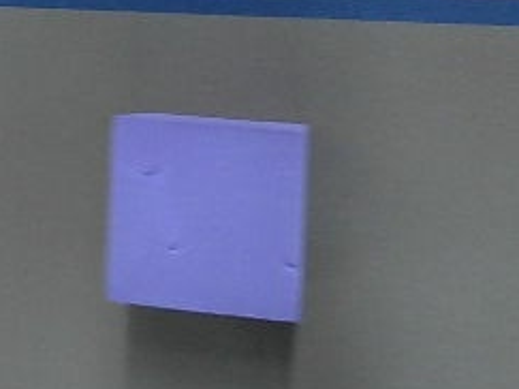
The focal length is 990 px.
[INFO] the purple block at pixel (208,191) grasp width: 2.4 inches
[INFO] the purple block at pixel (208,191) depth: 12.2 inches
